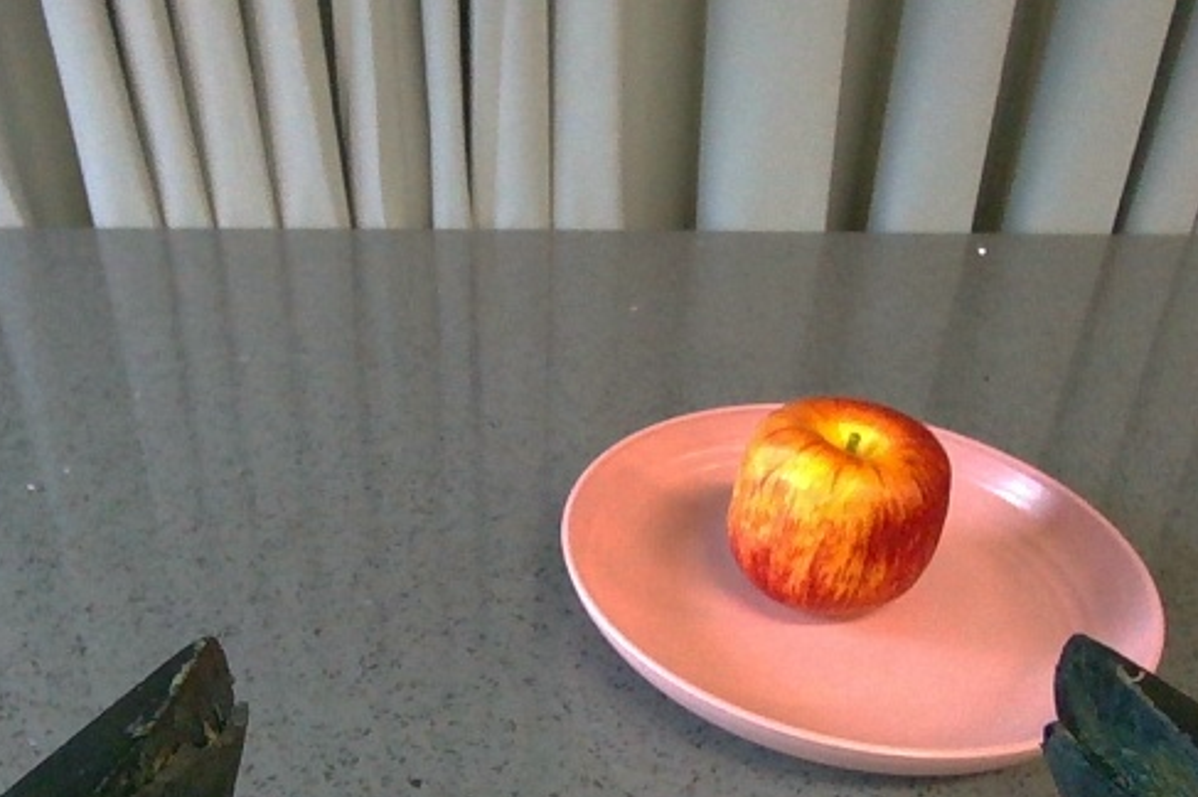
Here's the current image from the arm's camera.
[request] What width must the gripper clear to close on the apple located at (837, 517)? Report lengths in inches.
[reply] 2.6 inches
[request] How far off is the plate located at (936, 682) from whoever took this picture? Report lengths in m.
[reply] 0.309 metres
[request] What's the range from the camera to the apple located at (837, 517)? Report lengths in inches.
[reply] 11.8 inches
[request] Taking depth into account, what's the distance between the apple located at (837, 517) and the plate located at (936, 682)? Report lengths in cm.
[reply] 6.4 centimetres
